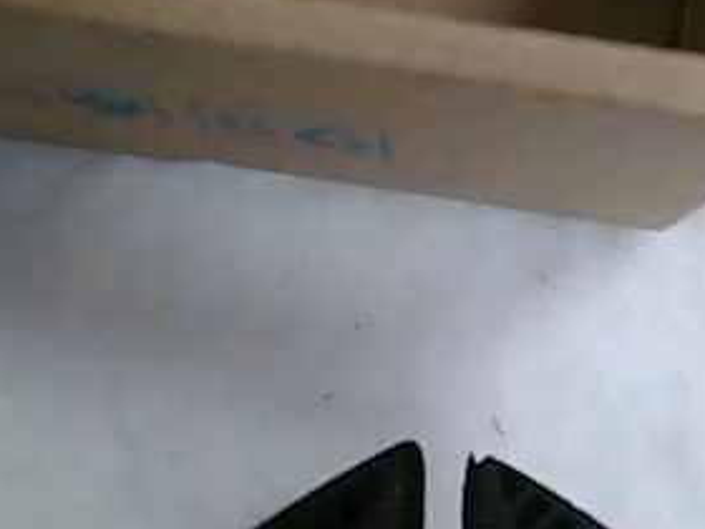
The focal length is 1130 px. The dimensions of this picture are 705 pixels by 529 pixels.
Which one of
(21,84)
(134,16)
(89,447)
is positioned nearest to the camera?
(134,16)

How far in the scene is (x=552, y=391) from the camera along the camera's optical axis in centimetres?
16.1

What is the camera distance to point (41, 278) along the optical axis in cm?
16.9

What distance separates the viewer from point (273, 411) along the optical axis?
0.16m

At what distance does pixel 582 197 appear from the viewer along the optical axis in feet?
0.47

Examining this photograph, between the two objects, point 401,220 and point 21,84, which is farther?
point 401,220

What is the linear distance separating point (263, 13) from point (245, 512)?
83mm

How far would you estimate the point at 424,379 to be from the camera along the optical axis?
6.39 inches

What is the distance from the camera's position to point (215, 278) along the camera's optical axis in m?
0.17

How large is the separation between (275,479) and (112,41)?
74 millimetres

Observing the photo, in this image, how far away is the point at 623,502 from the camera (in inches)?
6.21

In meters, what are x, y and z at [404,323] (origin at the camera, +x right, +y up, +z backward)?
(0.007, -0.008, -0.164)

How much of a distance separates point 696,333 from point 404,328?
4.2cm

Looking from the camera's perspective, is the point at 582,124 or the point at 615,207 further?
the point at 615,207

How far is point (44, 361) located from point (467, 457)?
6.1 centimetres

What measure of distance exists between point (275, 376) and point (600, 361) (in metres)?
0.05

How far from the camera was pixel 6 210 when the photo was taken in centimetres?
17.1

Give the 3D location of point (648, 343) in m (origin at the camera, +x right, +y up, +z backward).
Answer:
(0.043, -0.011, -0.160)

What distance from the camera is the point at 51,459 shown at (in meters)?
0.17

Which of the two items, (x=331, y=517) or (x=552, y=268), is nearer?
(x=331, y=517)

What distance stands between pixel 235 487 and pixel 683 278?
0.233 ft

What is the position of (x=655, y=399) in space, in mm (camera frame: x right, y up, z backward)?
(44, -19, -159)

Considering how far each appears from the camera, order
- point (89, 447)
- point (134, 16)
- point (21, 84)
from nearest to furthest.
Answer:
1. point (134, 16)
2. point (21, 84)
3. point (89, 447)
